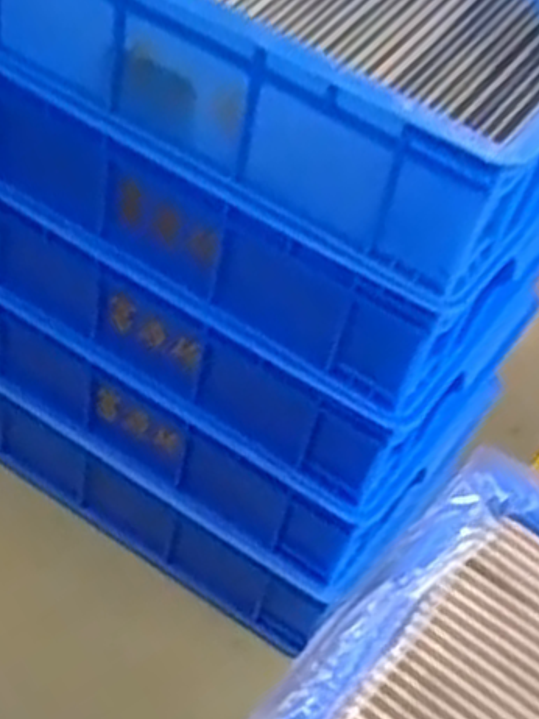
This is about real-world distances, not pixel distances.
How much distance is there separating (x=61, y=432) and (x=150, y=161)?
301 millimetres

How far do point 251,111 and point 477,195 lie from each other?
0.138 meters

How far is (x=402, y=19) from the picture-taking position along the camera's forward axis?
907mm

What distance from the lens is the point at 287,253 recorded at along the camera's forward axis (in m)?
0.750

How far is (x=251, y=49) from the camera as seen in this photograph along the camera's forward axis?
678 millimetres

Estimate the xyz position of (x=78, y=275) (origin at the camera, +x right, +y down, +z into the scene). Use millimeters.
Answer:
(-138, -60, 876)

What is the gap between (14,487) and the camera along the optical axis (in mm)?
1036

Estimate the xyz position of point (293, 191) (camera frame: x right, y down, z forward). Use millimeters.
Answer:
(13, -97, 731)

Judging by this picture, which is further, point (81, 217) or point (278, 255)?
point (81, 217)

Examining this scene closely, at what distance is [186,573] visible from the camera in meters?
1.004

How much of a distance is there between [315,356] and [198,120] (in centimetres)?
16.4

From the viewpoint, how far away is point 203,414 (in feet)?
2.938

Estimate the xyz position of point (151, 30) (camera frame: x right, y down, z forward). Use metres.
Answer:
(-0.069, -0.185, 0.717)

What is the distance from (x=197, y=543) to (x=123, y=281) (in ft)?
0.802

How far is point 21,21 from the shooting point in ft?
2.547

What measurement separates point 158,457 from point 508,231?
1.127 feet

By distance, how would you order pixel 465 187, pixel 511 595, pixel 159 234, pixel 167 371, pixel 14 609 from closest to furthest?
pixel 511 595 < pixel 465 187 < pixel 159 234 < pixel 167 371 < pixel 14 609

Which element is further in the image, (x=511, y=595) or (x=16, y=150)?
(x=16, y=150)

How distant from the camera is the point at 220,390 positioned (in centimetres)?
86.8

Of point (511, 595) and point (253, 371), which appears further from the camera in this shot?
point (253, 371)

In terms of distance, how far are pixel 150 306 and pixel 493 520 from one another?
339mm

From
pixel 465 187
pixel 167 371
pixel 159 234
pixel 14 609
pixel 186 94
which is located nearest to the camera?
pixel 465 187

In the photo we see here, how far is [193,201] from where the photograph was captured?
77.2cm
